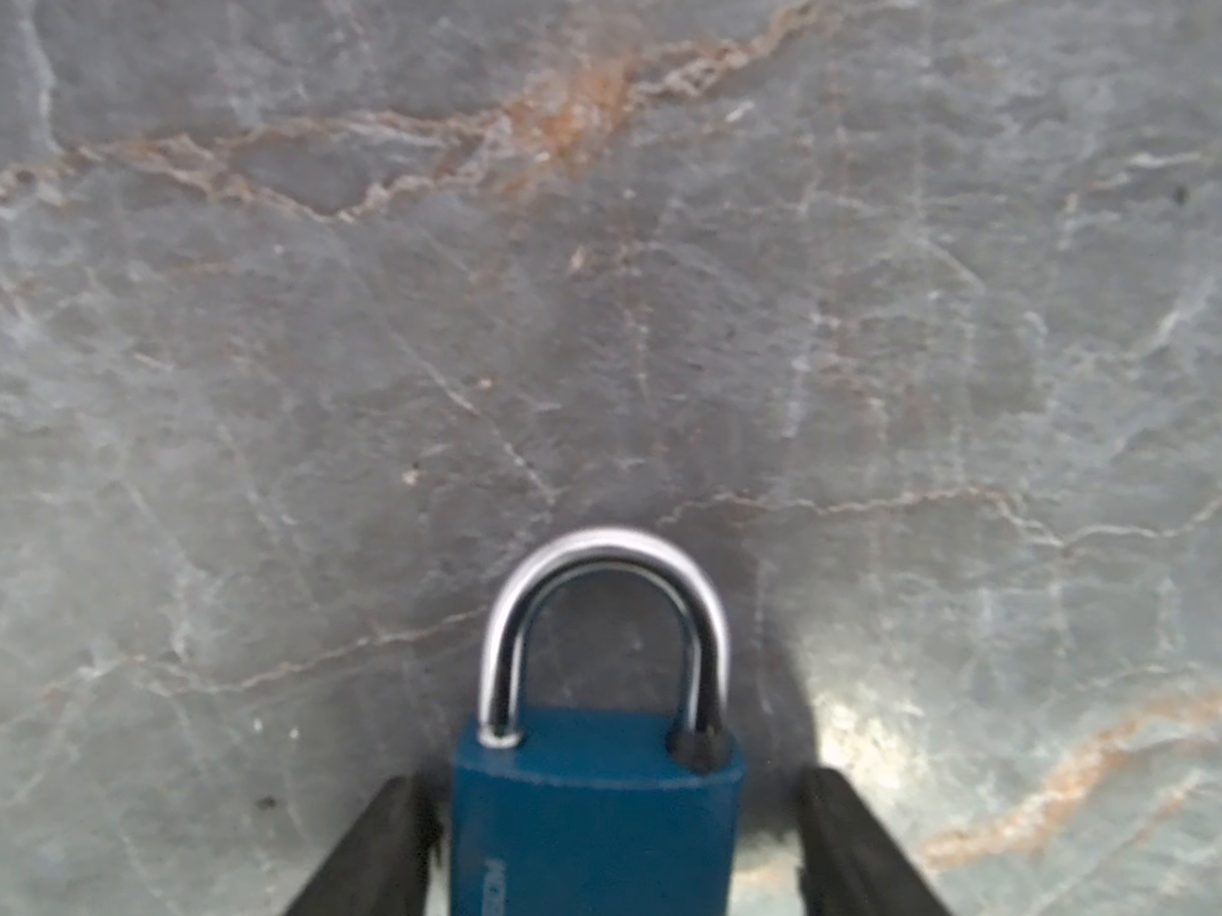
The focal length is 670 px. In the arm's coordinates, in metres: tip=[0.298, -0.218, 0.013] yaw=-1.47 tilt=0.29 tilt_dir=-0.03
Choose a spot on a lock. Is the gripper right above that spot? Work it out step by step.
Lock: at (593, 798)
Where the gripper would land: (596, 823)
Gap right in the picture ≈ -0.001 m
Gap up in the picture ≈ 0.011 m
Picture right, in the arm's axes = (cos(yaw), sin(yaw)) = (cos(-1.47), sin(-1.47)) = (0.101, -0.995)
Picture up, in the arm's axes = (-sin(yaw), cos(yaw)) = (0.995, 0.101)
Move = gap right * picture right + gap up * picture up = -0.001 * (0.101, -0.995) + 0.011 * (0.995, 0.101) = (0.011, 0.002) m
New position = tip + move = (0.298, -0.218) + (0.011, 0.002) = (0.309, -0.216) m
Distance to move = sqrt(0.011^2 + 0.002^2) = 0.011 m
Lined up (within 0.02 m)? 0.011 < 0.02, so yes
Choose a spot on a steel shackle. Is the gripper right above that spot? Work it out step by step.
Steel shackle: at (606, 549)
Where the gripper would land: (596, 823)
Gap right in the picture ≈ 0.002 m
Gap up in the picture ≈ 0.037 m
Picture right, in the arm's axes = (cos(yaw), sin(yaw)) = (cos(-1.47), sin(-1.47)) = (0.101, -0.995)
Picture up, in the arm's axes = (-sin(yaw), cos(yaw)) = (0.995, 0.101)
Move = gap right * picture right + gap up * picture up = 0.002 * (0.101, -0.995) + 0.037 * (0.995, 0.101) = (0.037, 0.002) m
New position = tip + move = (0.298, -0.218) + (0.037, 0.002) = (0.335, -0.216) m
Distance to move = sqrt(0.037^2 + 0.002^2) = 0.037 m
Lined up (within 0.02 m)? 0.037 >= 0.02, so no
